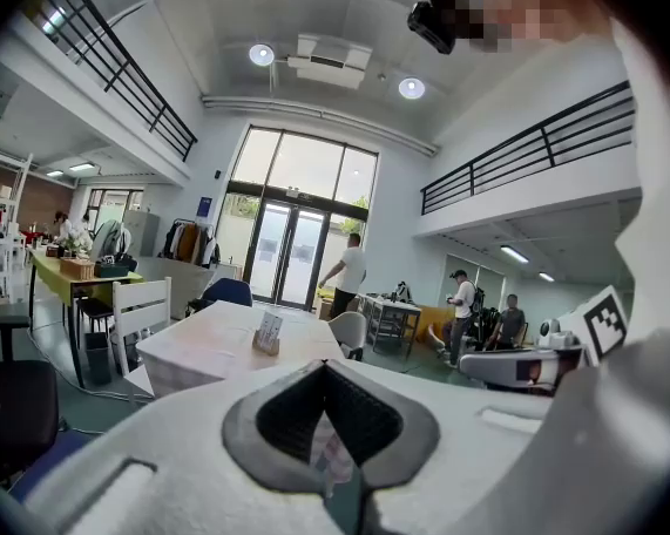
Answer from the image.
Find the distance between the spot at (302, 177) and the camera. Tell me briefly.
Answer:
It's about 4.12 metres away.
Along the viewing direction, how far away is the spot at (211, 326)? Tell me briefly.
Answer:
I'd say 0.63 metres.
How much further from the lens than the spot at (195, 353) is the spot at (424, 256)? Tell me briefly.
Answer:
The gap is 3.99 metres.
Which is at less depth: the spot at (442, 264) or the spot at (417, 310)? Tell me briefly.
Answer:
Looks like the spot at (417, 310).
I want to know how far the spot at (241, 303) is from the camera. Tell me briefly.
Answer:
About 1.35 metres.
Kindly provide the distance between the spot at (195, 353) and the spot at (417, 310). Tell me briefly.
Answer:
Approximately 2.92 metres.
